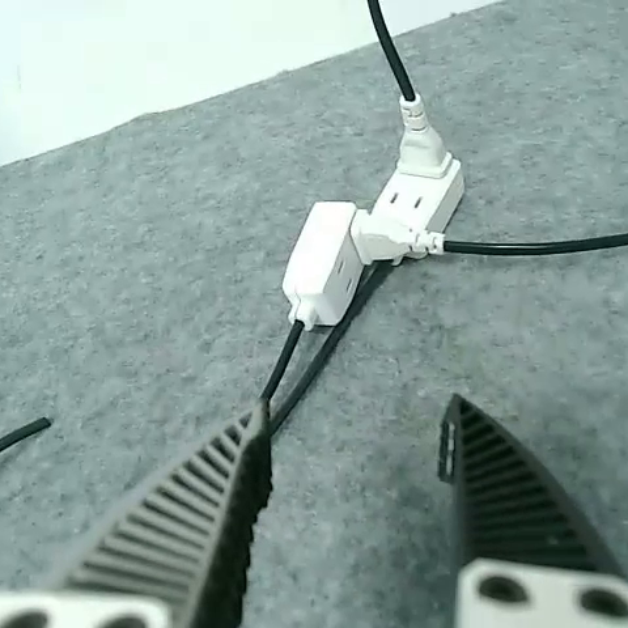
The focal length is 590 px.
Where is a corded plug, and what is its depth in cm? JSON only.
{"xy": [322, 278], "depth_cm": 23.6}
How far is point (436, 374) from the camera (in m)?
0.229
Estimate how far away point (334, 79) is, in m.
0.402
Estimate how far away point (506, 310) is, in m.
0.240
